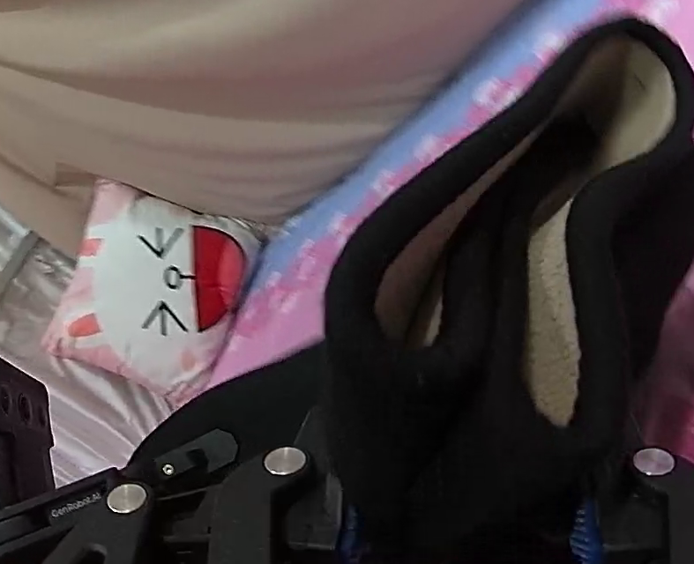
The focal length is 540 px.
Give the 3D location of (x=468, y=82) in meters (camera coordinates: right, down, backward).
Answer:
(0.133, -0.226, -0.579)

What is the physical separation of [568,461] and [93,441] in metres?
1.026

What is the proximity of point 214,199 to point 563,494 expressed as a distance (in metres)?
0.904

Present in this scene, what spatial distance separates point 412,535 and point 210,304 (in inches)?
34.89

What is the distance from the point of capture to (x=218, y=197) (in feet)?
3.028

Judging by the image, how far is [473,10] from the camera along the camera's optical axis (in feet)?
1.820

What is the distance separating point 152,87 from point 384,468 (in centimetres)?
72.2

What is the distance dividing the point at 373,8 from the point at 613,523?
0.585 meters

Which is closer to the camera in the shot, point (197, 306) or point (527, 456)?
point (527, 456)

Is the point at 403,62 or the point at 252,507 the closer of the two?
the point at 252,507

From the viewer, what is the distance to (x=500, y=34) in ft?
1.883

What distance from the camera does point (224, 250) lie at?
96.6 centimetres

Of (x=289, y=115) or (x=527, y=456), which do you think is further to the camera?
(x=289, y=115)

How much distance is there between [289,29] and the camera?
583mm

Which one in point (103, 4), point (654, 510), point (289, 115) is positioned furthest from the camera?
point (289, 115)

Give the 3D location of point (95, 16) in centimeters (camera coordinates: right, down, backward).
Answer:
(-33.9, -31.5, -58.5)

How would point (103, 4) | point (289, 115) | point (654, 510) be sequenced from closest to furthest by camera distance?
1. point (654, 510)
2. point (103, 4)
3. point (289, 115)

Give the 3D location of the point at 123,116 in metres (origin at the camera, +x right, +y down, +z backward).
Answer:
(-0.348, -0.233, -0.755)

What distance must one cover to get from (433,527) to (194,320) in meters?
0.883

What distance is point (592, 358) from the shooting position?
0.084 meters

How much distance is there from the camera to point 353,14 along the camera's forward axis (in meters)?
0.557

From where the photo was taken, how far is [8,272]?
956mm

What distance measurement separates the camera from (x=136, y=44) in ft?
2.009
